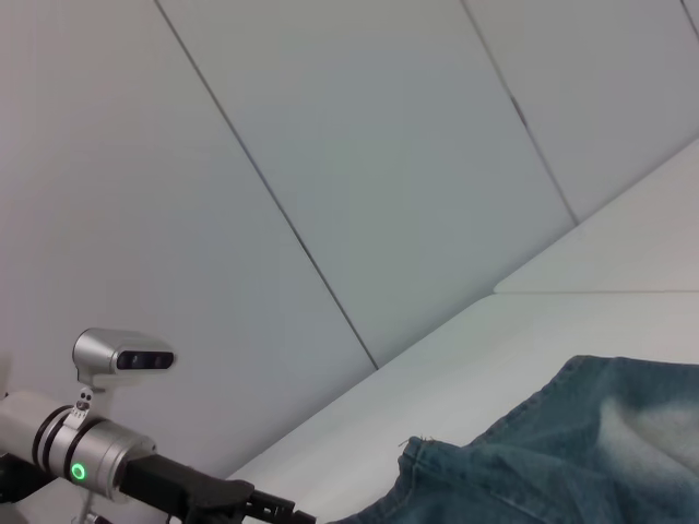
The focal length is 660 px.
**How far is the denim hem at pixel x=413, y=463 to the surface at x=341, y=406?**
It comes to 34.1 cm.

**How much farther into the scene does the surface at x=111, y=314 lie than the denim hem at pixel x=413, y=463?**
Around 29.5 cm deeper.

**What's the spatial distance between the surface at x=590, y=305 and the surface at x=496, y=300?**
About 19.1 cm.

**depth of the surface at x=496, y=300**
90.0 cm.

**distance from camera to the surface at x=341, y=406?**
84.3 cm.

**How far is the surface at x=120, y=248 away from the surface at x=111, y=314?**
Around 8.1 cm, point to point.

